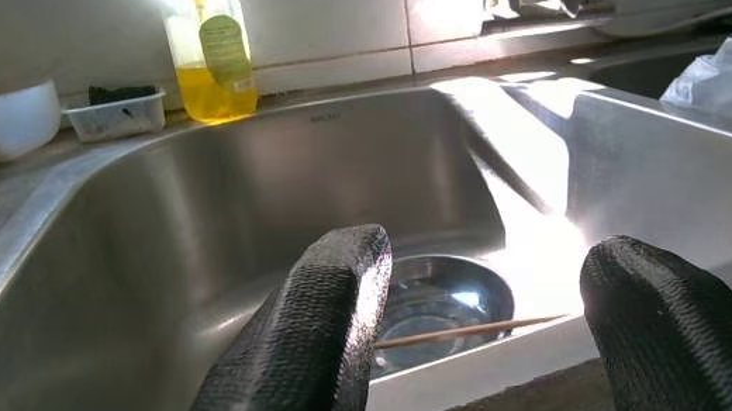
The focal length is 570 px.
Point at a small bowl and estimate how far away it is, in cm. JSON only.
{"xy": [26, 114], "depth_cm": 47.9}
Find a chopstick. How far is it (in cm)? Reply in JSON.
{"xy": [501, 325], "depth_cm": 45.6}
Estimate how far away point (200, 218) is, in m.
0.530
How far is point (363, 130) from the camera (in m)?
0.612
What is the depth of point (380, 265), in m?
0.097
